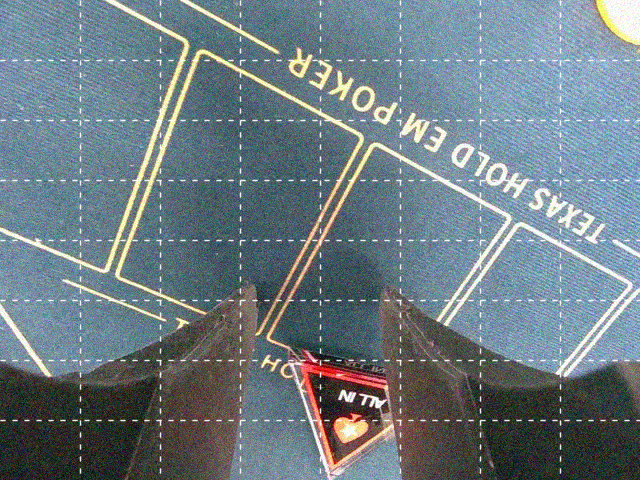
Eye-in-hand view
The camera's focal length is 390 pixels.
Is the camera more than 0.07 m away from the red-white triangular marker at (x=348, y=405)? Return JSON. {"value": true}
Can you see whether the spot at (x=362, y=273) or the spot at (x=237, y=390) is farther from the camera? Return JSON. {"value": "spot at (x=362, y=273)"}
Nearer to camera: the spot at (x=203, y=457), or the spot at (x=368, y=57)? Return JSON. {"value": "spot at (x=203, y=457)"}
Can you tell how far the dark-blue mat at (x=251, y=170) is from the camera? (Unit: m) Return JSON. {"value_m": 0.136}
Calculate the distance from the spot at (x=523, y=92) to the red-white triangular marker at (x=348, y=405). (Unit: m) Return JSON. {"value_m": 0.136}
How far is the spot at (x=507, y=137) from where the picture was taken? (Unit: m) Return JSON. {"value_m": 0.134}
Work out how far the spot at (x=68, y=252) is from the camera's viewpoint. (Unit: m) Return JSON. {"value_m": 0.145}
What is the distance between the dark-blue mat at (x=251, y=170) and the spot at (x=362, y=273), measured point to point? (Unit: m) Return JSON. {"value_m": 0.057}
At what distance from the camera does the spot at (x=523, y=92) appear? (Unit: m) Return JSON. {"value_m": 0.129}
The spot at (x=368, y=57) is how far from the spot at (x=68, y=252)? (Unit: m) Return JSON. {"value_m": 0.127}
